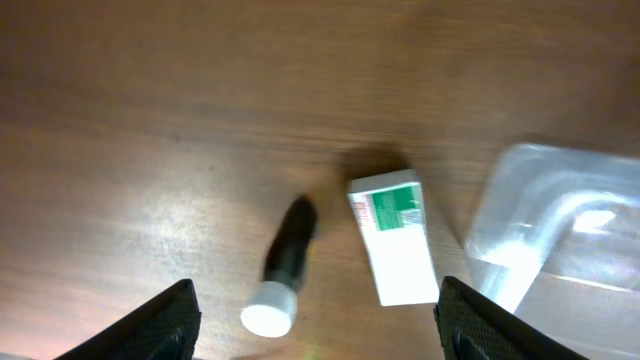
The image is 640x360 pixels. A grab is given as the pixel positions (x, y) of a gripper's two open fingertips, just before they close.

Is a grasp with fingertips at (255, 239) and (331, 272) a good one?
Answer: No

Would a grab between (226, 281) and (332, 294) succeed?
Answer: Yes

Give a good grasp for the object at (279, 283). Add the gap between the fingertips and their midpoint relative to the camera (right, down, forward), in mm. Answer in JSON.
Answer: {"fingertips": [[243, 275], [316, 289]], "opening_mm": 52, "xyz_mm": [-29, 70, 225]}

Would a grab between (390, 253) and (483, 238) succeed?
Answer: No

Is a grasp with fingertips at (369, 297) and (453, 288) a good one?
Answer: No

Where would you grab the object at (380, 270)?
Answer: [[357, 242], [438, 230]]

